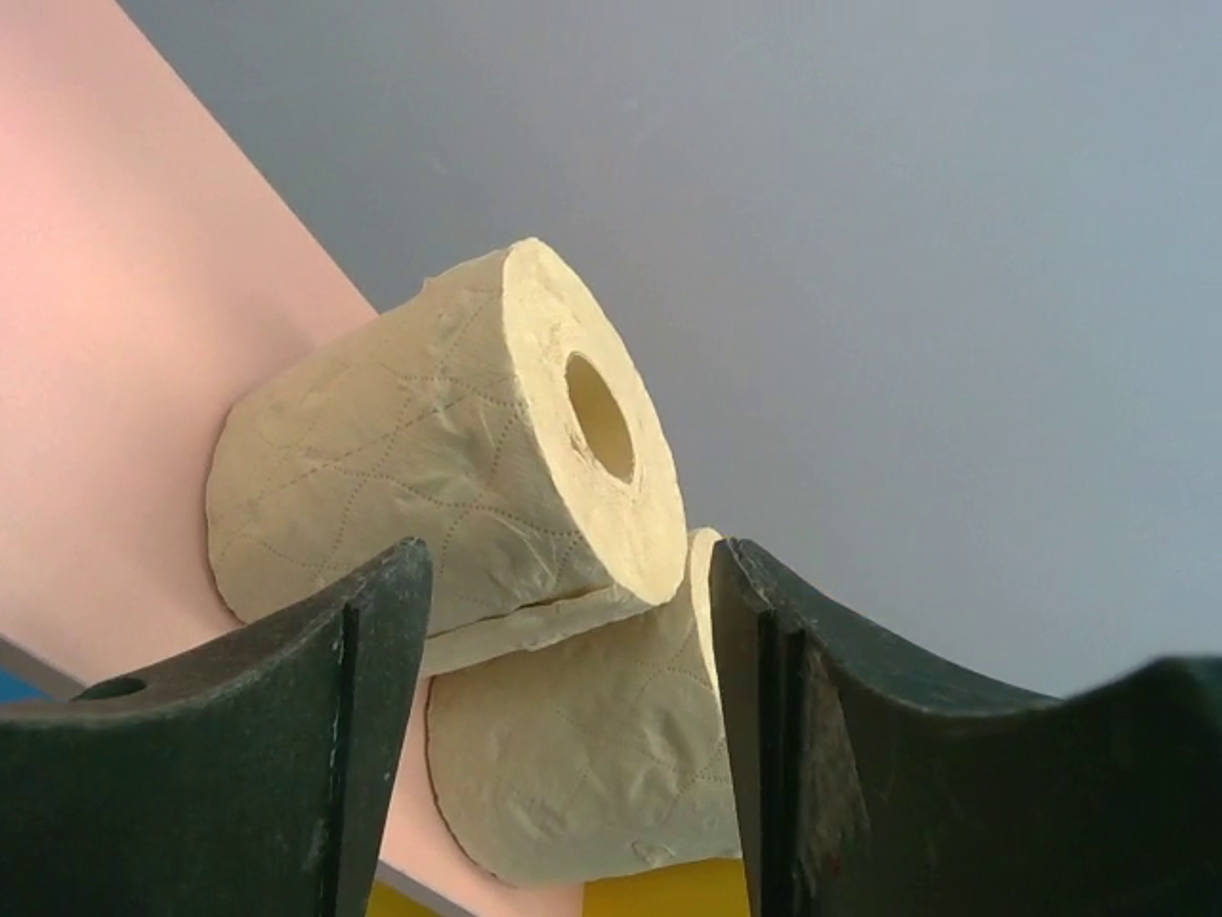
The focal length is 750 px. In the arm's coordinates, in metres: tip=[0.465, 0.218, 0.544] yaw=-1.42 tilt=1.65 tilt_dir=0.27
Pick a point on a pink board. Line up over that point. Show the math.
Pink board: at (115, 287)
Going straight down, the gripper lands at: (180, 714)
Error right in the image ≈ -0.074 m
Error up in the image ≈ 0.099 m
Image right, in the arm's axes = (cos(yaw), sin(yaw)) = (cos(-1.42), sin(-1.42)) = (0.150, -0.989)
Image up, in the arm's axes = (-sin(yaw), cos(yaw)) = (0.989, 0.150)
Move = error right · image right + error up · image up = -0.074 · (0.150, -0.989) + 0.099 · (0.989, 0.150) = (0.087, 0.088) m
Target = tip + move = (0.465, 0.218) + (0.087, 0.088) = (0.552, 0.306) m
Length of the move = √(0.087² + 0.088²) = 0.124 m
Lined up already (within 0.02 m)? 0.124 ≥ 0.02, so no
